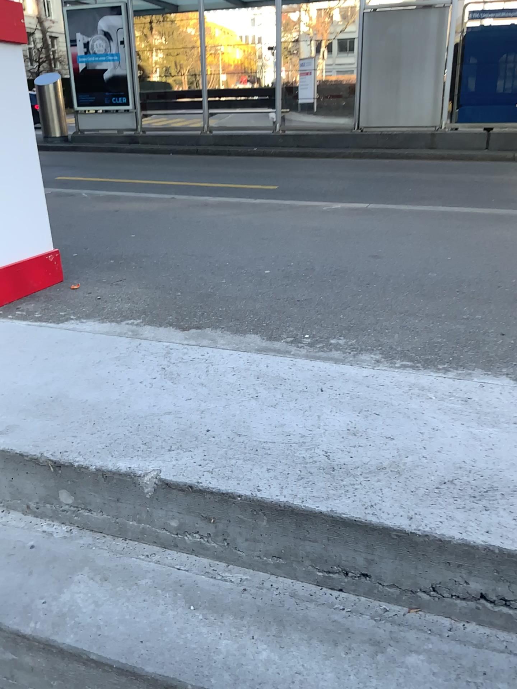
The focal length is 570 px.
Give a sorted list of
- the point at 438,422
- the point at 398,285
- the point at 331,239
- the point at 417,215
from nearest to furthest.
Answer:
the point at 438,422 → the point at 398,285 → the point at 331,239 → the point at 417,215

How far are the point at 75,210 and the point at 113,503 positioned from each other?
342 cm

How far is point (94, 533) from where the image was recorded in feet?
4.15

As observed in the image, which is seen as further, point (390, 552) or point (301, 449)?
point (301, 449)

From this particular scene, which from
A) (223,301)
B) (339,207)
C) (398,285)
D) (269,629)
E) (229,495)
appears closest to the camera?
(269,629)

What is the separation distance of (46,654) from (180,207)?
3.64 m

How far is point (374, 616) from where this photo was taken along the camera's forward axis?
1045mm

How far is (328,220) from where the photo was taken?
379 cm

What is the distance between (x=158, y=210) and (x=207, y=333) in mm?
2557

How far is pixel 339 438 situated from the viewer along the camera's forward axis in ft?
4.23

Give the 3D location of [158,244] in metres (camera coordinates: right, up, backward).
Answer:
(-0.55, 0.51, -3.17)

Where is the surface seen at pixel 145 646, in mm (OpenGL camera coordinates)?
(-195, -538, -997)

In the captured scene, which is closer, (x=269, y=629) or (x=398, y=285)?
(x=269, y=629)

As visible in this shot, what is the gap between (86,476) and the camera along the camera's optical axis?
1.25 meters

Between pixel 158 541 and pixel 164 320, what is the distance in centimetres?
96

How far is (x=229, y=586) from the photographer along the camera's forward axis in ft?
3.65

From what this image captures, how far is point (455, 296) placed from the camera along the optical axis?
7.47 feet

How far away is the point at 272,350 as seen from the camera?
178 centimetres

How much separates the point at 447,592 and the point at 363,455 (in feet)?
1.01

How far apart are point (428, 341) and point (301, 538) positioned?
0.94m

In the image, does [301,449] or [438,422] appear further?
[438,422]

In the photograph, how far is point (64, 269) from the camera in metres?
2.71

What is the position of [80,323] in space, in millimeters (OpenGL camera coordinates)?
(-626, 50, -2031)
